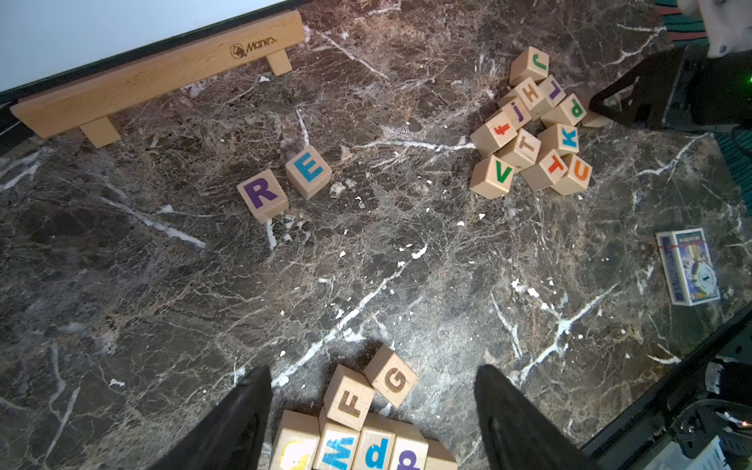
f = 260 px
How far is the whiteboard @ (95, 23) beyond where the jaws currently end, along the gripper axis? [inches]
5.4 inches
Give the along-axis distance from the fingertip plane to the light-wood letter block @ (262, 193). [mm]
139 millimetres
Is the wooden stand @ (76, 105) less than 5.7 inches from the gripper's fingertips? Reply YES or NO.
NO
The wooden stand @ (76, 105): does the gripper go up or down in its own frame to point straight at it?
Up
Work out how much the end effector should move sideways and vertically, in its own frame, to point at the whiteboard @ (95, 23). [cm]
17.0 centimetres to the left, 12.1 centimetres up
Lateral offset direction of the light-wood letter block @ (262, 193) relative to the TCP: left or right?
Left
